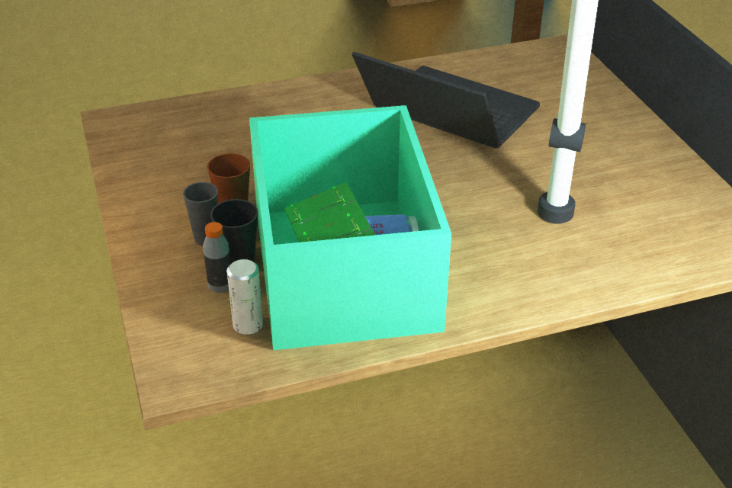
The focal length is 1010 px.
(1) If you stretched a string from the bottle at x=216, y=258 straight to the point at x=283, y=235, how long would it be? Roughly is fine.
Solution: 21 cm
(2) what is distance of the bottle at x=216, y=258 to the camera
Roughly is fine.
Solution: 180 cm
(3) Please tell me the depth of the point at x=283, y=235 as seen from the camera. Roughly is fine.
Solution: 197 cm
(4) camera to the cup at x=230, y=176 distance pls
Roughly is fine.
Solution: 204 cm
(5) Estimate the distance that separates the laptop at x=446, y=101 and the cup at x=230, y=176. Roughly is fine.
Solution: 48 cm
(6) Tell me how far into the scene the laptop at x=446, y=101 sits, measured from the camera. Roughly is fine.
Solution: 214 cm
